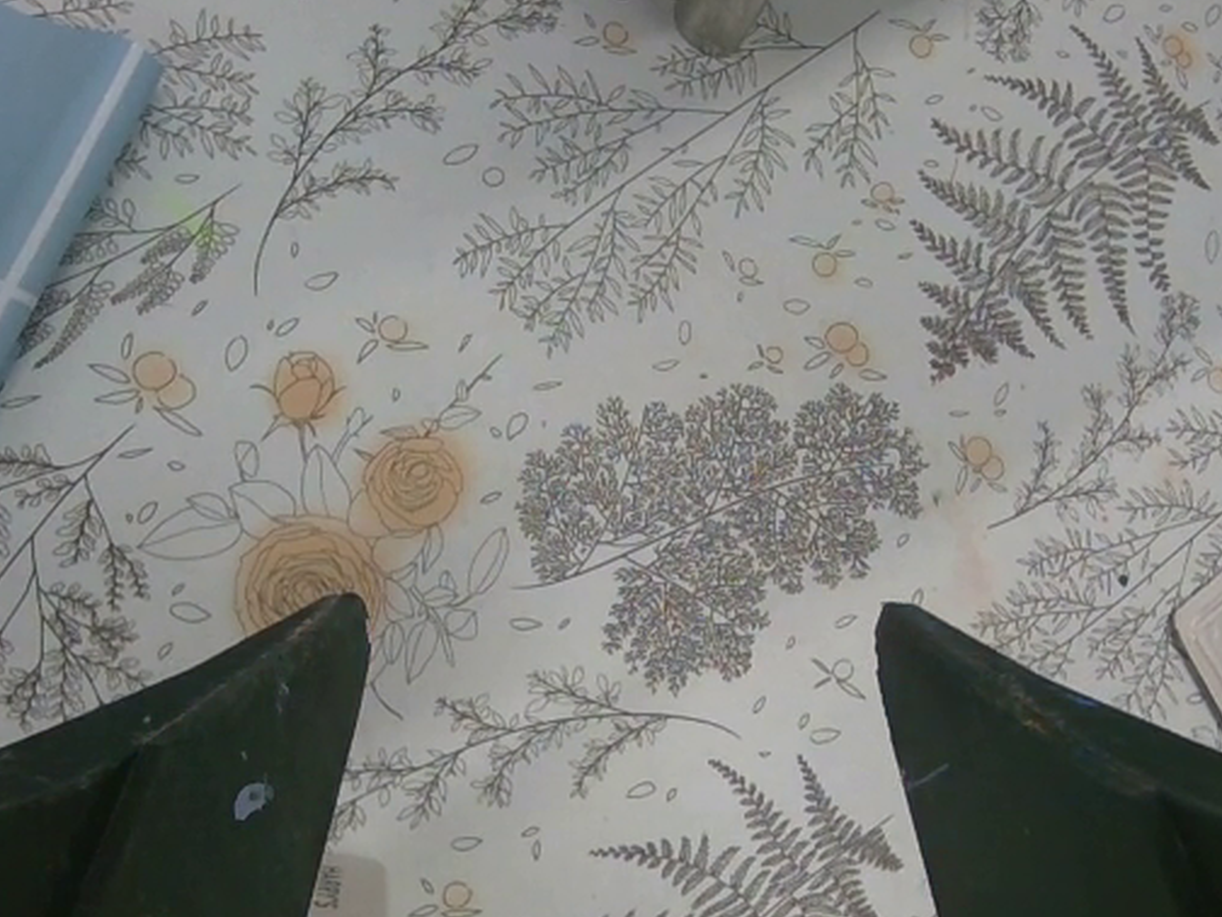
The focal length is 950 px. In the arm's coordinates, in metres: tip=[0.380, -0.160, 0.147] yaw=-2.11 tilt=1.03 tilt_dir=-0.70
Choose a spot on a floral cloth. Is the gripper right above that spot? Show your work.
Floral cloth: at (590, 343)
Spot straight below the gripper: (508, 627)
Error right in the image: about 0.022 m
Error up in the image: about 0.083 m
Image right, in the arm's axes = (cos(yaw), sin(yaw)) = (cos(-2.11), sin(-2.11)) = (-0.513, -0.858)
Image up, in the arm's axes = (-sin(yaw), cos(yaw)) = (0.858, -0.513)
Move = error right * image right + error up * image up = 0.022 * (-0.513, -0.858) + 0.083 * (0.858, -0.513) = (0.060, -0.061) m
Goal = tip + move = (0.380, -0.160) + (0.060, -0.061) = (0.440, -0.221) m
Distance to move = sqrt(0.060^2 + (-0.061)^2) = 0.086 m
Lined up (within 0.02 m)? 0.086 >= 0.02, so no
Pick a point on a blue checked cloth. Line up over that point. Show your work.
Blue checked cloth: at (3, 110)
Spot straight below the gripper: (508, 627)
Error right in the image: about -0.134 m
Error up in the image: about 0.129 m
Image right, in the arm's axes = (cos(yaw), sin(yaw)) = (cos(-2.11), sin(-2.11)) = (-0.513, -0.858)
Image up, in the arm's axes = (-sin(yaw), cos(yaw)) = (0.858, -0.513)
Move = error right * image right + error up * image up = -0.134 * (-0.513, -0.858) + 0.129 * (0.858, -0.513) = (0.179, 0.049) m
Goal = tip + move = (0.380, -0.160) + (0.179, 0.049) = (0.559, -0.111) m
Distance to move = sqrt(0.179^2 + 0.049^2) = 0.186 m
Lined up before moving (within 0.02 m)? 0.186 >= 0.02, so no
